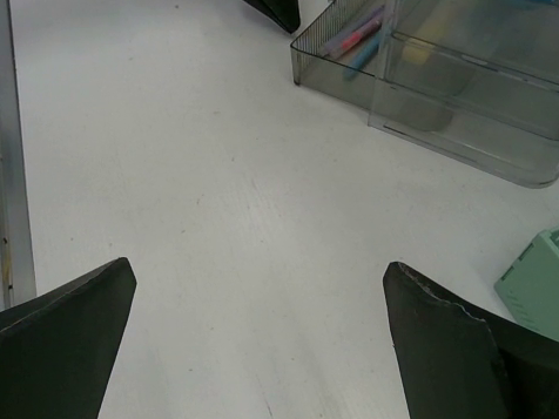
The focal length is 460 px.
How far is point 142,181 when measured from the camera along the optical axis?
445 millimetres

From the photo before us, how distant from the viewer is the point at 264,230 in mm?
408

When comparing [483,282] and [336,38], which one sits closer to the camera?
[483,282]

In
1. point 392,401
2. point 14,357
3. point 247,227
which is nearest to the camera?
point 14,357

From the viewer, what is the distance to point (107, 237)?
0.414m

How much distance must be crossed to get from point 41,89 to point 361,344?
0.448m

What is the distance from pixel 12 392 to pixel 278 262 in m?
0.313

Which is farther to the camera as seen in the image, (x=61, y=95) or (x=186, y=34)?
(x=186, y=34)

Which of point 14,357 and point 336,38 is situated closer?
point 14,357

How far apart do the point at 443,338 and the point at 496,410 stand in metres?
0.025

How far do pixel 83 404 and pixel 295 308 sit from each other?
0.868 ft

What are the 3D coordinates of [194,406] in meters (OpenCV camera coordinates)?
(-0.062, 0.144, 0.331)

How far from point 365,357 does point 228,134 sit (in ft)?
0.839

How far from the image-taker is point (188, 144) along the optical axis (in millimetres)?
467

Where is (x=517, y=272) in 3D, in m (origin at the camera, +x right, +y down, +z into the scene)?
(0.172, 0.046, 0.330)

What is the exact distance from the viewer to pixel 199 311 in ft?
1.215

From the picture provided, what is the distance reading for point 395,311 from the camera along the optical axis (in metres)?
0.141

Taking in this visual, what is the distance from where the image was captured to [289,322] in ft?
1.188

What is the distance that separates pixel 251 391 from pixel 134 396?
3.47 inches

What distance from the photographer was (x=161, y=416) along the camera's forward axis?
329 millimetres

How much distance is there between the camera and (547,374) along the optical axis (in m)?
0.062

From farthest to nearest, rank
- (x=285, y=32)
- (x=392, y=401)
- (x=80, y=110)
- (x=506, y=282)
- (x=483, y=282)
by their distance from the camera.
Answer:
(x=285, y=32)
(x=80, y=110)
(x=483, y=282)
(x=506, y=282)
(x=392, y=401)

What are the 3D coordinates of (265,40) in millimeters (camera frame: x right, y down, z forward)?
(-16, -199, 546)
